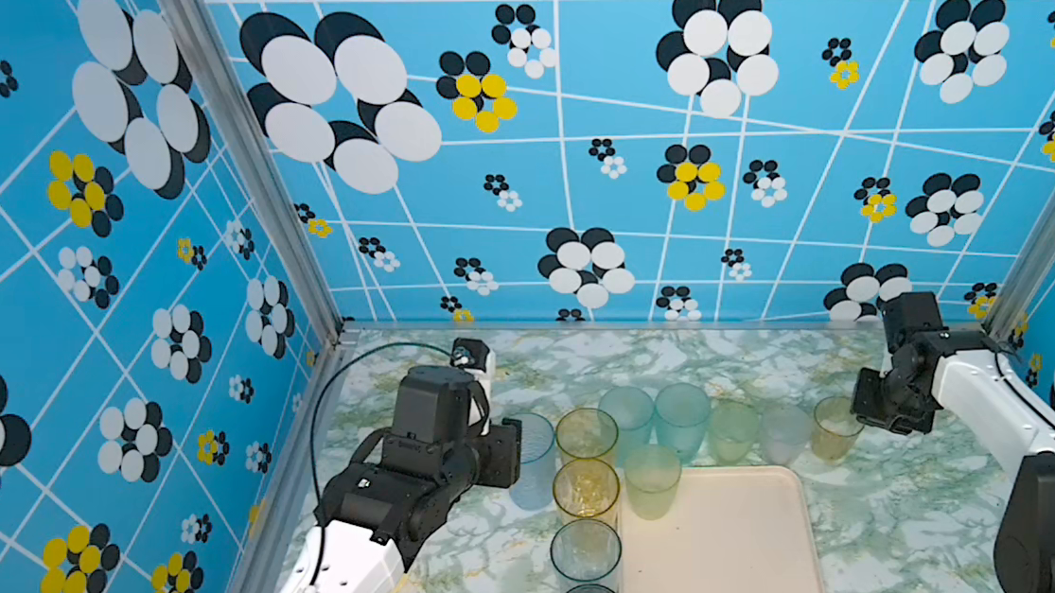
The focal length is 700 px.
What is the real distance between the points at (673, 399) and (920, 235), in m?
0.51
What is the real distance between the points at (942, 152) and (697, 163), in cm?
35.2
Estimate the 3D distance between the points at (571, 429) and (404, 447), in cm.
37.0
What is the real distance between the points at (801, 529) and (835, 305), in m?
0.46
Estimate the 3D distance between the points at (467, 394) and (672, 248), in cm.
63.9
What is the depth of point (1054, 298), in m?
1.10
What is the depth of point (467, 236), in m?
1.14
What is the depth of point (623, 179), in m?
1.05
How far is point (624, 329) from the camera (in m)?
1.23
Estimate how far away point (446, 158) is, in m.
1.02
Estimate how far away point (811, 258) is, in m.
1.17
